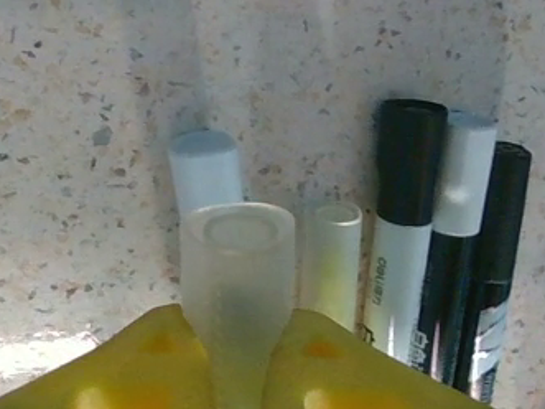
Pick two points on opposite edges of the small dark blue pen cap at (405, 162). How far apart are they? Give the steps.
Real size ≈ 1.5 cm
Edges: (377, 162), (438, 162)
Size in pixels = 438 - 377 = 61 px
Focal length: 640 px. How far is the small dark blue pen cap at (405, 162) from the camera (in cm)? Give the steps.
Distance = focal length · real size / size in pixels = 640 · 1.5 / 61 = 15.7 cm
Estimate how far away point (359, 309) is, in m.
0.18
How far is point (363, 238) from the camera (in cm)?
18.1
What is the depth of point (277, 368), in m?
0.07
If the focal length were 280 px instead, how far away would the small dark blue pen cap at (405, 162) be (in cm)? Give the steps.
Distance = focal length · real size / size in pixels = 280 · 1.5 / 61 = 6.9 cm
